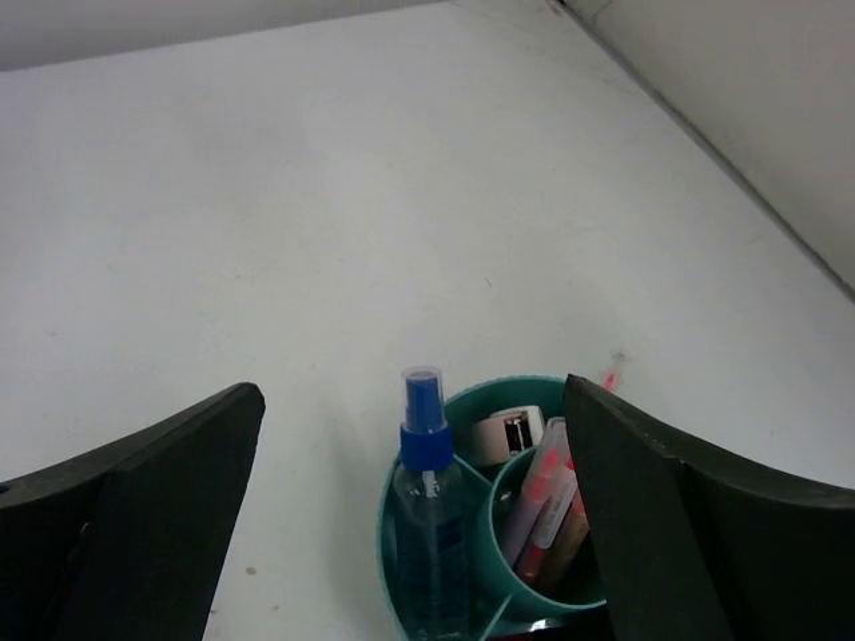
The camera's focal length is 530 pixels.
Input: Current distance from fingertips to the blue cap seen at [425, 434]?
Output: About 3.0 inches
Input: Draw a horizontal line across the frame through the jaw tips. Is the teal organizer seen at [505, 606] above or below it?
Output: Below
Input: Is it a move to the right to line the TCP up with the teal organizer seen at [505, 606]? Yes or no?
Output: Yes
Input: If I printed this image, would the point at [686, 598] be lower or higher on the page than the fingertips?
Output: Lower
